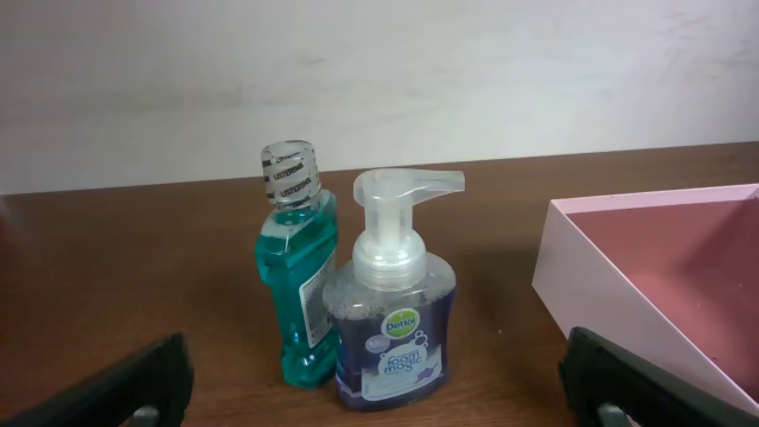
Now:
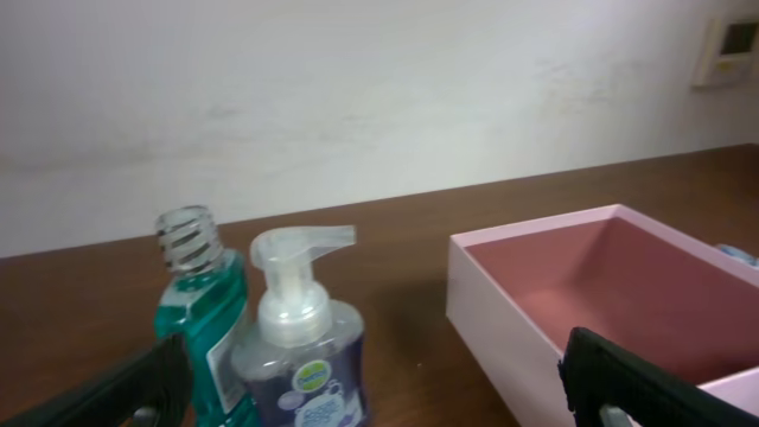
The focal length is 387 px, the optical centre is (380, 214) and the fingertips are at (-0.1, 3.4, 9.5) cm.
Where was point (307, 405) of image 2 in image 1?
[392, 351]
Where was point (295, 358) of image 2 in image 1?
[386, 303]
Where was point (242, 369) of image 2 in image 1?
[333, 306]
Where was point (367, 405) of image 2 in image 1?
[447, 361]
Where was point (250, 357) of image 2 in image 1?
[342, 296]
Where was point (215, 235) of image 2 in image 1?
[316, 172]
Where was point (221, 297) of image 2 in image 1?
[315, 235]
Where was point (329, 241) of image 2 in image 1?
[435, 185]
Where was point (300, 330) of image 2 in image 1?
[394, 275]
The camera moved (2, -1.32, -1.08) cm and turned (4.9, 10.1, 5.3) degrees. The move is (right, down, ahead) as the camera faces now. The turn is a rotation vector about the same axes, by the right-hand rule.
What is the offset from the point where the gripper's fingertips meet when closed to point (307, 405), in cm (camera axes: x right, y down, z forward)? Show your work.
Same point in image 1: (392, 351)
Lens distortion: small
Without the rotation = (392, 351) rotated by (-4.9, -10.1, -5.3) degrees = (337, 392)
Disparity in x = 337 - 307 = 30 px
Pixels from centre = 337 - 380 = -43 px
Depth = (focal length * move right - pixels from centre * move ahead) / disparity = (387 * 2 - (-43) * (-1.08)) / 30 = (774 - 46.44) / 30 = 727.56 / 30 = 24.3 cm
Right of the camera = (x - centre x) * depth / focal length = (307 - 380) * 24.3 / 387 = -4.6 cm
Down from the camera = (y - centre y) * depth / focal length = (405 - 214) * 24.3 / 387 = 12.0 cm
Offset = (right, down, depth) - fingertips = (-4.6, 12.0, 24.3) - (-0.1, 3.4, 9.5) = (-4.5, 8.6, 14.8) cm
Between the fingers? no
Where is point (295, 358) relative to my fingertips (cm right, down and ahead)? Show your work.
Same point in image 1: (386, 303)
Lens distortion: small
Without the rotation = (386, 303) rotated by (-4.9, -10.1, -5.3) degrees = (327, 342)
Disparity in x = 327 - 295 = 32 px
Pixels from centre = 327 - 380 = -53 px
Depth = (focal length * move right - pixels from centre * move ahead) / disparity = (387 * 2 - (-53) * (-1.08)) / 32 = (774 - 57.24) / 32 = 716.76 / 32 = 22.4 cm
Right of the camera = (x - centre x) * depth / focal length = (295 - 380) * 22.4 / 387 = -4.9 cm
Down from the camera = (y - centre y) * depth / focal length = (358 - 214) * 22.4 / 387 = 8.3 cm
Offset = (right, down, depth) - fingertips = (-4.9, 8.3, 22.4) - (-0.1, 3.4, 9.5) = (-4.8, 4.9, 12.9) cm
Between the fingers? no
